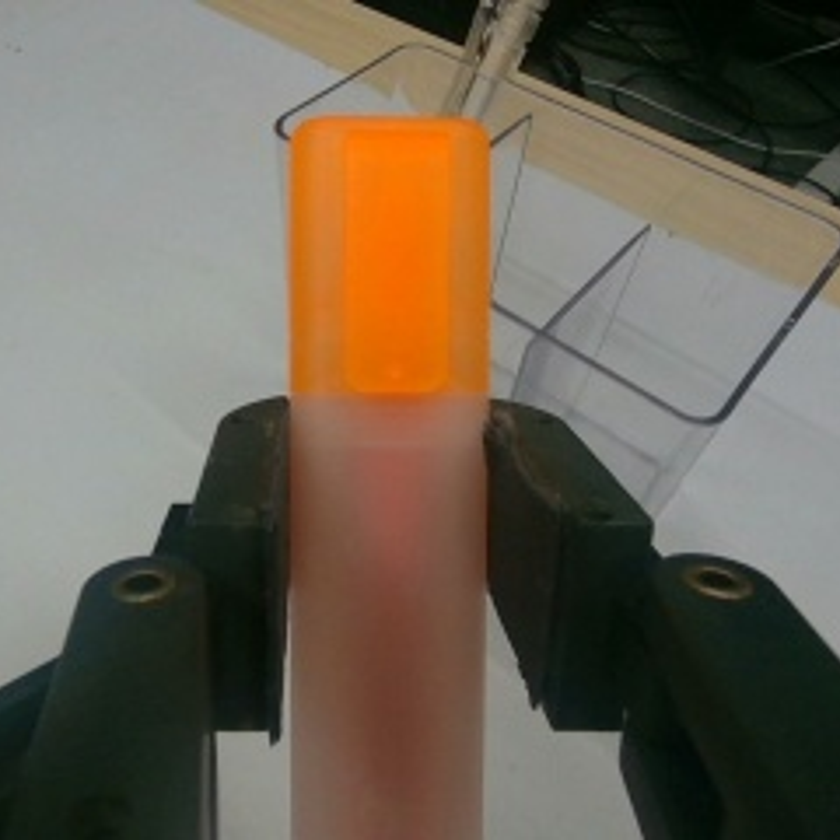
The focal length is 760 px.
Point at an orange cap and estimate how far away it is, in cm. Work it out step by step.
Position in the image: (390, 292)
Edges: (390, 120), (390, 393)
Apparent size = 393 - 120 = 273 px
Actual size: about 3.0 cm
Depth = focal length * actual size / apparent size = 760 * 3.0 / 273 = 8.4 cm
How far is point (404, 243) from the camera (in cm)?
8.3
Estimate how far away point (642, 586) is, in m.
0.071
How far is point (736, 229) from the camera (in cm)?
18.5
